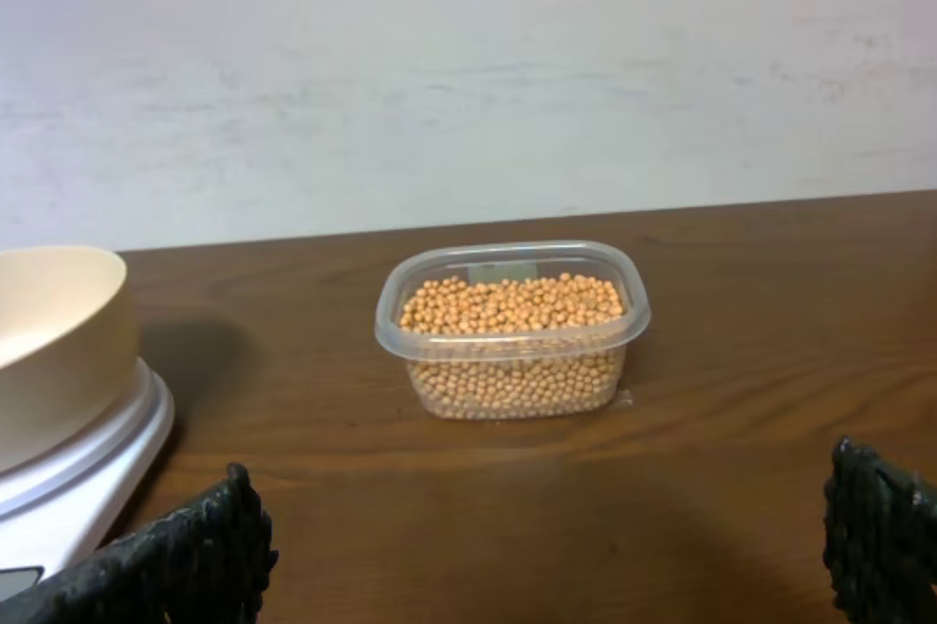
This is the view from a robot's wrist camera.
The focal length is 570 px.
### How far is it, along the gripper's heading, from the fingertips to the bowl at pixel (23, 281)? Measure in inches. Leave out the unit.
10

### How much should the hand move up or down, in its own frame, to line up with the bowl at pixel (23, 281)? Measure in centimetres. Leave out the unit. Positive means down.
6

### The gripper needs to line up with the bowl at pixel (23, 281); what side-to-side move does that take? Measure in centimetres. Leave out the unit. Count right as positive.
-32

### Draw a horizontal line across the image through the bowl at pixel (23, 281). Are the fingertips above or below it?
below

